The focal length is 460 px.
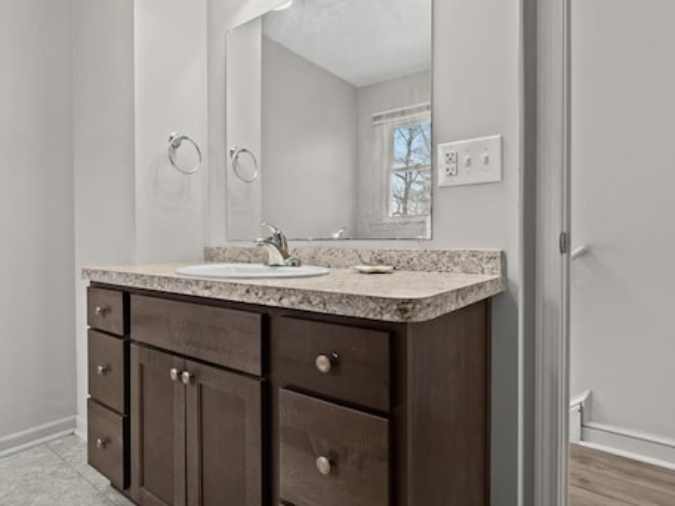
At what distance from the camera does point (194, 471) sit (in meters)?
1.21

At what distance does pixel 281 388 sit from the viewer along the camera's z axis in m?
1.00

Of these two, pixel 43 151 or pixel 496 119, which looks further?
pixel 43 151

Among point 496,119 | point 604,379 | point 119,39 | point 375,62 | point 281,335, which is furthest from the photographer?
point 604,379

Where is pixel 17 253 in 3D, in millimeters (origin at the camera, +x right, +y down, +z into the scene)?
(-1442, 4, 1927)

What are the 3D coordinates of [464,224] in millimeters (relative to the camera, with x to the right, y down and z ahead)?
(351, -83, 1352)

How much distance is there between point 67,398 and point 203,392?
4.55 ft

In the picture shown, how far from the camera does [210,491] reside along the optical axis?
1.18 meters

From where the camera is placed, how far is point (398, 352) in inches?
33.0

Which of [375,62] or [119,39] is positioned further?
[119,39]

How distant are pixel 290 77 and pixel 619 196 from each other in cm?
152

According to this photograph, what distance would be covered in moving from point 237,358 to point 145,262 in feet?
3.10

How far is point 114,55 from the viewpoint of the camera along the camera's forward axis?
1872 millimetres

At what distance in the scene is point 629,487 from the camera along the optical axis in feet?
6.13

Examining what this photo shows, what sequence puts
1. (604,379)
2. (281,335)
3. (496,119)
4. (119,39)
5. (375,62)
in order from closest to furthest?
(281,335)
(496,119)
(375,62)
(119,39)
(604,379)

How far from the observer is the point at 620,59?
213 centimetres

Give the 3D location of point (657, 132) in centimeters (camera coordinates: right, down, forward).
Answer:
(131, -50, 206)

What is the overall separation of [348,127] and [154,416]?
3.68 feet

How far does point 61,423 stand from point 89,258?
806 millimetres

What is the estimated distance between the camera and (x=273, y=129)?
183cm

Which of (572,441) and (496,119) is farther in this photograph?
(572,441)

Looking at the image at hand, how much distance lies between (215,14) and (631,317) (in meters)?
2.27

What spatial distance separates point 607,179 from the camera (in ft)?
7.17
